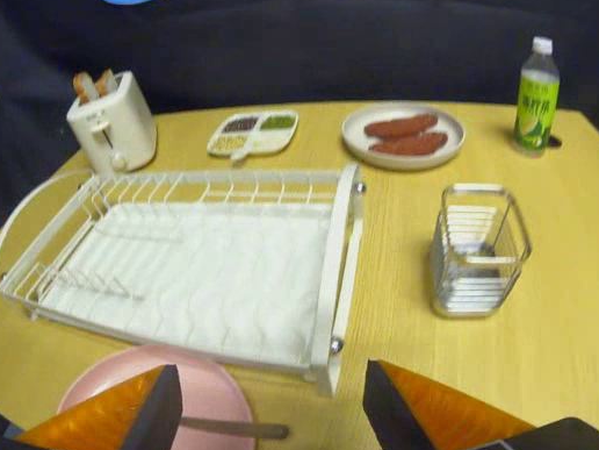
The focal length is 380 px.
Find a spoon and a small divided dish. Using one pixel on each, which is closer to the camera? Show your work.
Spoon: pixel (236, 428), depth ≈ 27.1 cm
Small divided dish: pixel (254, 134), depth ≈ 68.1 cm
Comparison: 27.1 < 68.1
Closer: spoon
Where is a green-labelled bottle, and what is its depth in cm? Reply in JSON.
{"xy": [539, 94], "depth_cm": 41.7}
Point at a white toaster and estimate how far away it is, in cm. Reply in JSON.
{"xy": [112, 122], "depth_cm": 59.8}
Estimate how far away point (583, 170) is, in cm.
43.1
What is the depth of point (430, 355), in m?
0.291
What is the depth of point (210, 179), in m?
0.479
